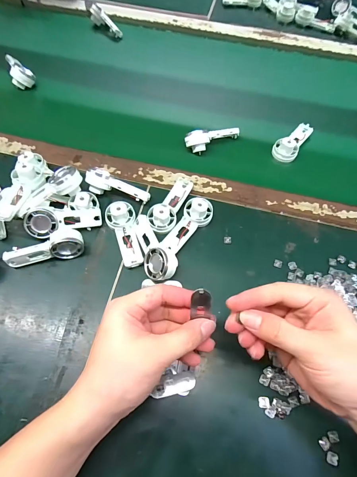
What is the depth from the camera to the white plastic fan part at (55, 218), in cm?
38.0
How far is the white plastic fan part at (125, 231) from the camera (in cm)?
37.7
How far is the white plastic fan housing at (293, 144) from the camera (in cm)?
47.8
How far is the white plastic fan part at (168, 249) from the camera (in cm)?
37.4
